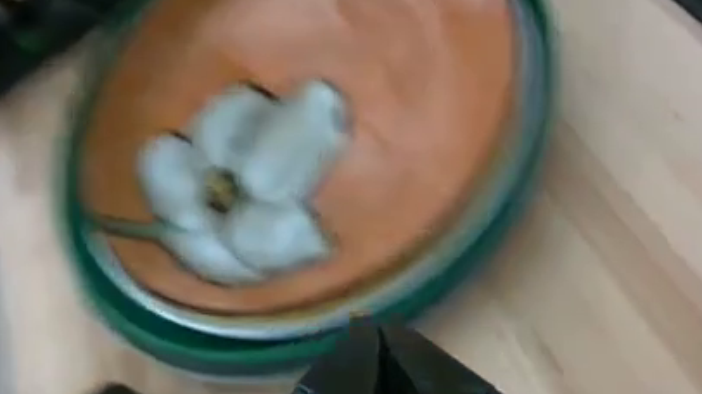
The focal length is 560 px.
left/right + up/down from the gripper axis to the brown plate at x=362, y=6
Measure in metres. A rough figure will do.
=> 0.01 metres to the right, 0.07 metres up
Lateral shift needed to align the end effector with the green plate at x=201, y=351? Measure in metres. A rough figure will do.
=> 0.06 metres to the left
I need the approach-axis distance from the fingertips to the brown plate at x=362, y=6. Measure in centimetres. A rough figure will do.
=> About 19 centimetres
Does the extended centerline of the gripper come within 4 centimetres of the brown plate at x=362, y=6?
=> No
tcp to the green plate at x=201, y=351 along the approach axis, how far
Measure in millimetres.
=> About 101 millimetres
